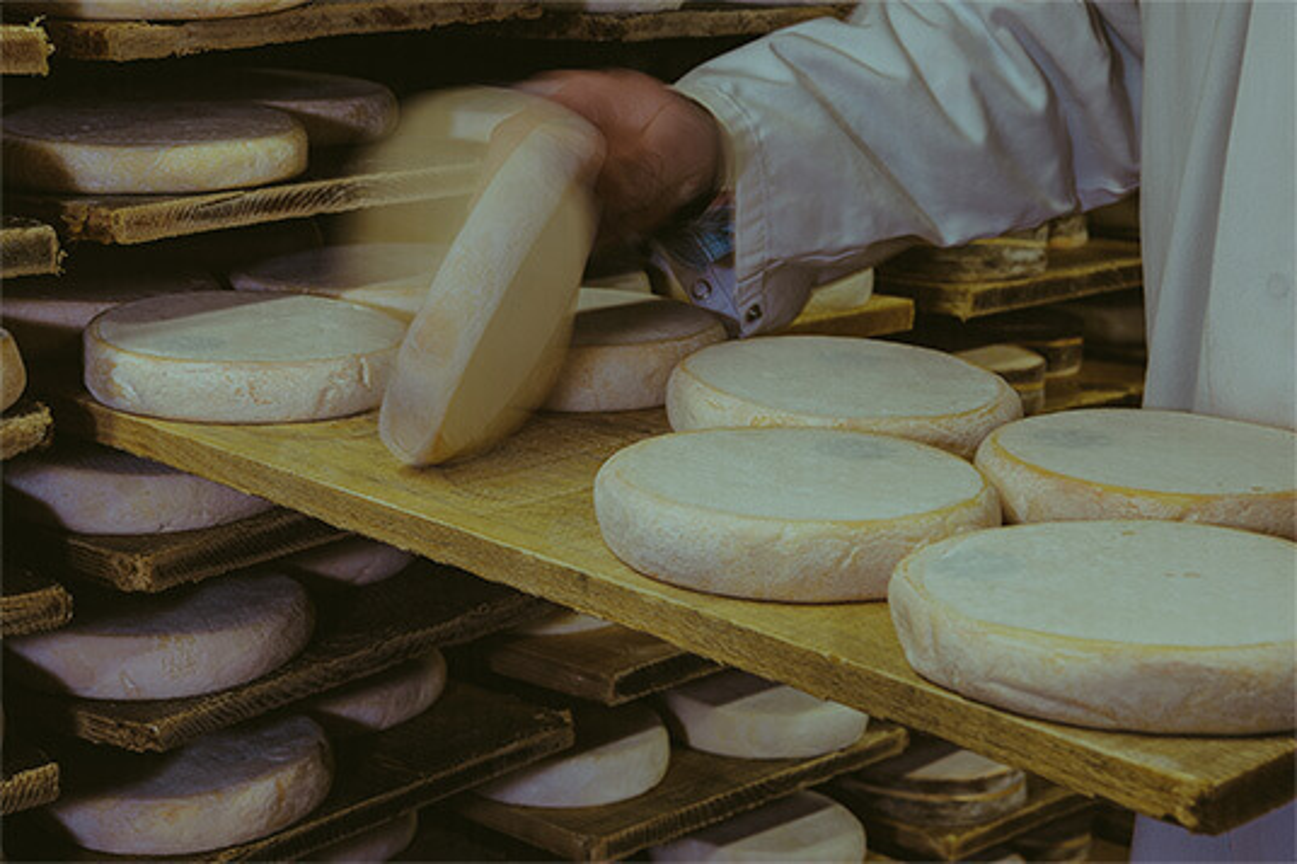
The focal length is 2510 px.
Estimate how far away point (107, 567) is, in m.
2.421
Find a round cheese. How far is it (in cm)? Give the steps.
Pixel: (785, 511)
Endpoints: (596, 511), (998, 507)
Size in pixels = √((998 − 596)² + (511 − 507)²) = 402 px
Real size ≈ 30.0 cm
Distance = focal length × real size / size in pixels = 2510 × 30.0 / 402 = 187.3 cm
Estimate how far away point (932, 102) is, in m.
2.359
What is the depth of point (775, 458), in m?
1.969
